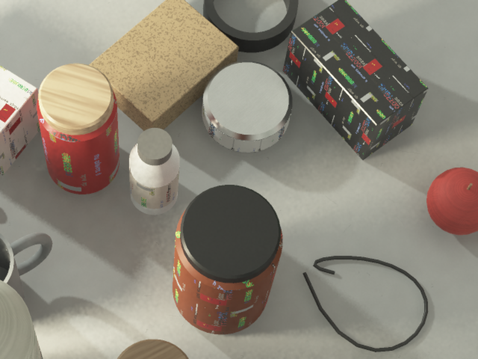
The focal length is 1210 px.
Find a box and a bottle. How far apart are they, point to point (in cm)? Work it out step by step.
Box: at (164, 63), depth ≈ 115.0 cm
Bottle: at (154, 172), depth ≈ 105.0 cm
Gap in the image plane ≈ 10.3 cm
Depth gap = 115.0 - 105.0 = 10.0 cm
Distance = √(gap in the image plane² + depth gap²) = √(10.3² + 10.0²) = 14.4 cm
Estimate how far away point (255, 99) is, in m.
1.14
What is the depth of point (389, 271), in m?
1.12
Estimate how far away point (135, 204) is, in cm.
112.3
